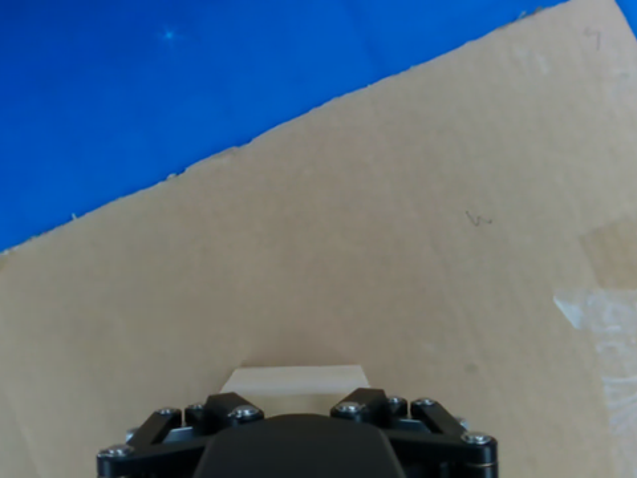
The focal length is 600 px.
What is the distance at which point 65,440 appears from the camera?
29.1 centimetres

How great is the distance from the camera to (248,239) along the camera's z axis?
0.969ft

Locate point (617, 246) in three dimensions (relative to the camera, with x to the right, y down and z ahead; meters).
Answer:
(0.144, 0.004, 0.294)

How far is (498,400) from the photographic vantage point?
291 millimetres

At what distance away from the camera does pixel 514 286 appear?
29.3cm

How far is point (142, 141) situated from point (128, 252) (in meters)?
0.057

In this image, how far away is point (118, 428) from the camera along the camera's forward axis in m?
0.291

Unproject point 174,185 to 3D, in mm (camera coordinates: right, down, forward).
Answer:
(-72, -27, 298)

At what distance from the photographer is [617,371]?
291 mm

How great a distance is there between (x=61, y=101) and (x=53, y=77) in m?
0.013

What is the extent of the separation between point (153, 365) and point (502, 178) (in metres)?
0.194

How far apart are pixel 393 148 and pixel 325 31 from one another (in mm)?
68

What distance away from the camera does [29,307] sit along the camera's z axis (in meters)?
0.294

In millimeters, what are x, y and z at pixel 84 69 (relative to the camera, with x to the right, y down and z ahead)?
(-119, -86, 303)

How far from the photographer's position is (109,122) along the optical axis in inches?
11.86

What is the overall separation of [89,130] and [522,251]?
223 millimetres

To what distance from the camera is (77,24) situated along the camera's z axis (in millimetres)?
304

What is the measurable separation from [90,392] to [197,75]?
0.166 m
